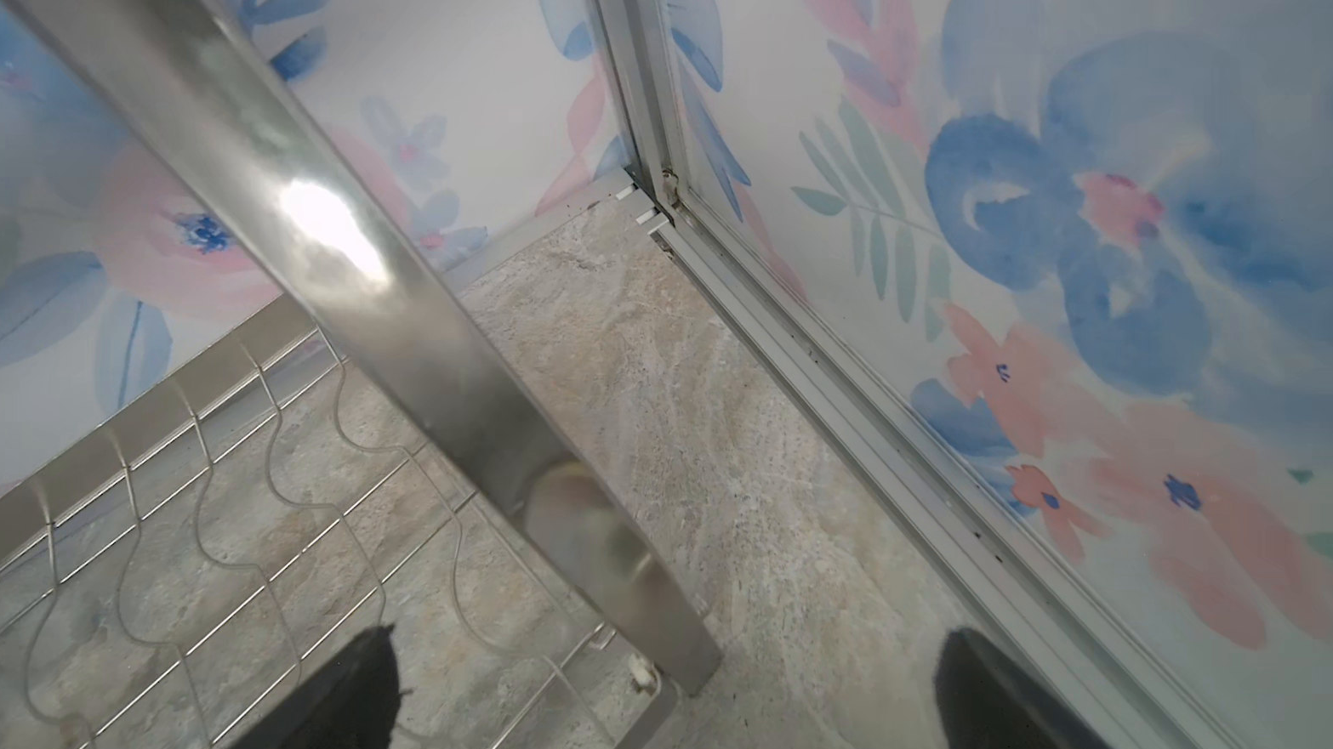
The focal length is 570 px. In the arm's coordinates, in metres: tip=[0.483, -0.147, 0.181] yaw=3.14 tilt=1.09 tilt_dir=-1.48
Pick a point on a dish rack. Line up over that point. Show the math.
Dish rack: at (273, 526)
Spot straight below the gripper: (736, 722)
Gap right in the picture ≈ -0.240 m
Gap up in the picture ≈ 0.088 m
Picture right, in the arm's axes = (cos(yaw), sin(yaw)) = (cos(3.14), sin(3.14)) = (-1.000, 0.002)
Picture up, in the arm's axes = (-sin(yaw), cos(yaw)) = (-0.002, -1.000)
Move = gap right * picture right + gap up * picture up = -0.240 * (-1.000, 0.002) + 0.088 * (-0.002, -1.000) = (0.240, -0.088) m
New position = tip + move = (0.483, -0.147) + (0.240, -0.088) = (0.723, -0.235) m
Length of the move = sqrt(0.240^2 + (-0.088)^2) = 0.256 m
Lined up before moving (within 0.02 m)? 0.256 >= 0.02, so no
